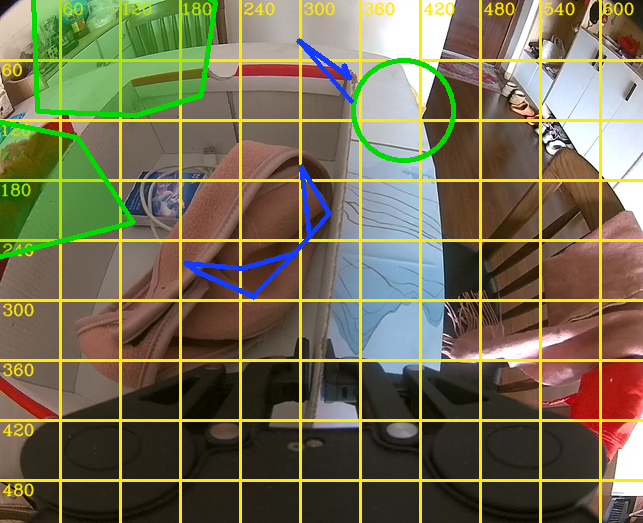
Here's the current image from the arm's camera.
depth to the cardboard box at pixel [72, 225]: 0.18 meters
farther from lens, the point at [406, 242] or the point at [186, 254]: the point at [406, 242]
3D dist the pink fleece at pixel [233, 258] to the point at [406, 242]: 0.15 meters
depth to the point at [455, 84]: 1.75 meters
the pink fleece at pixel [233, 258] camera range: 0.18 meters
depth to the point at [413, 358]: 0.21 meters
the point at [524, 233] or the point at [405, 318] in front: the point at [405, 318]
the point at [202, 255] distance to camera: 0.15 meters
